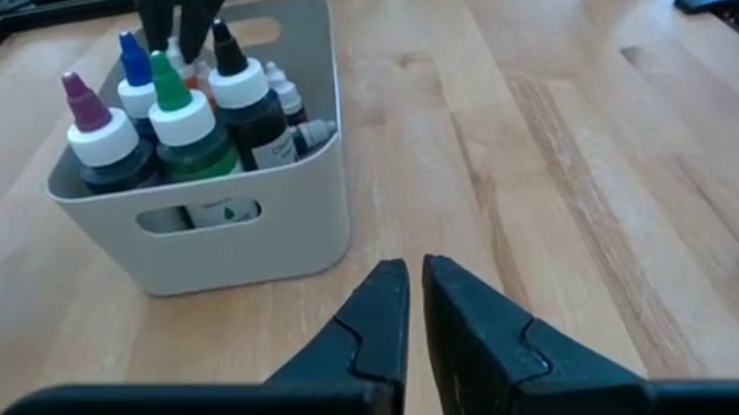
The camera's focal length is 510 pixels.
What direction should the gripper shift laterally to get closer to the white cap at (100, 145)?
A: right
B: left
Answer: B
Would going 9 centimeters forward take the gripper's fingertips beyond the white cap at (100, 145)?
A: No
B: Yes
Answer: A
